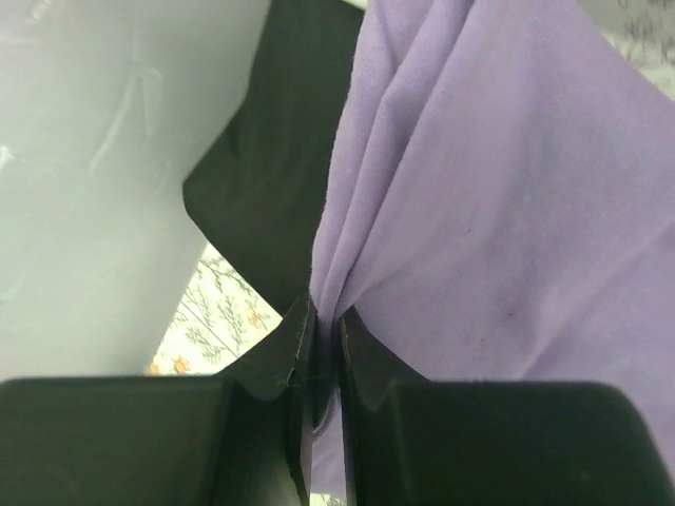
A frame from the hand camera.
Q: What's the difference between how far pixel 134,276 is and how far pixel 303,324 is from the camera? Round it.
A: Roughly 0.26m farther from the camera.
